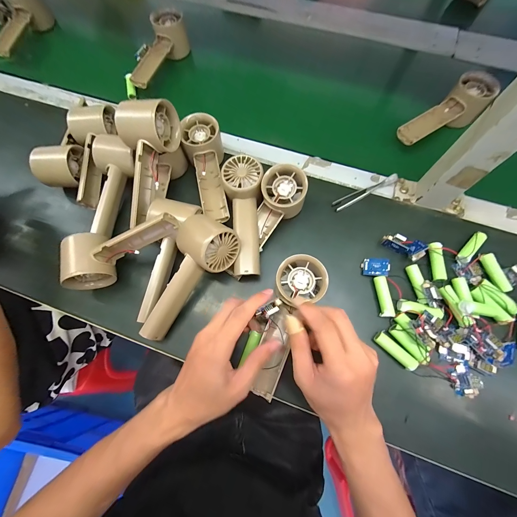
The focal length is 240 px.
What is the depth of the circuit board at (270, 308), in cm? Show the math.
Endpoints: (255, 316), (282, 301)
Actual span: about 3.1 cm
Span in pixels = sqrt((282 - 255)^2 + (316 - 301)^2) = 31 px
Depth = focal length * actual span / span in pixels = 240 * 3.1 / 31 = 24.0 cm
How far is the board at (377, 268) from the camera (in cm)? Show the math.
Endpoints: (360, 267), (390, 267)
Actual span: about 3.9 cm
Span in pixels = 390 - 360 = 30 px
Depth = focal length * actual span / span in pixels = 240 * 3.9 / 30 = 31.2 cm
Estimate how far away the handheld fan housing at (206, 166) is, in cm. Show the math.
Endpoints: (196, 112), (217, 221)
Actual span: about 15.4 cm
Span in pixels = sqrt((217 - 196)^2 + (221 - 112)^2) = 111 px
Depth = focal length * actual span / span in pixels = 240 * 15.4 / 111 = 33.3 cm
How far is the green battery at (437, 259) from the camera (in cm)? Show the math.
Endpoints: (434, 242), (440, 281)
Actual span: about 5.2 cm
Span in pixels = sqrt((440 - 434)^2 + (281 - 242)^2) = 39 px
Depth = focal length * actual span / span in pixels = 240 * 5.2 / 39 = 32.0 cm
